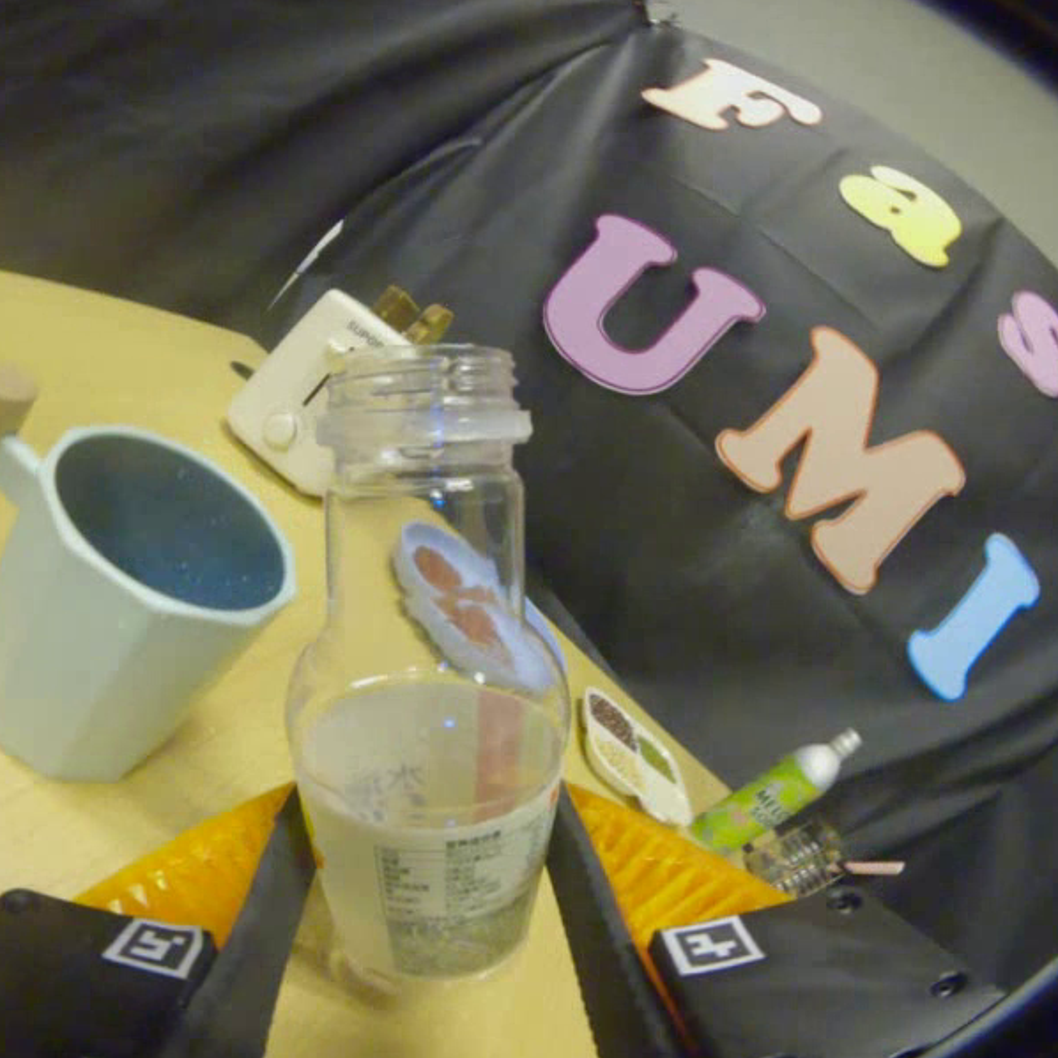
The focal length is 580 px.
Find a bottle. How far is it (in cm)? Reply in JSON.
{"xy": [425, 687], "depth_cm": 10.4}
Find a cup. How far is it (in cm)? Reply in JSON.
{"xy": [174, 607], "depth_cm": 13.3}
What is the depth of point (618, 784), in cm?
42.8
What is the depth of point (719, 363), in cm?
76.7
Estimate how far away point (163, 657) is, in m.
0.142
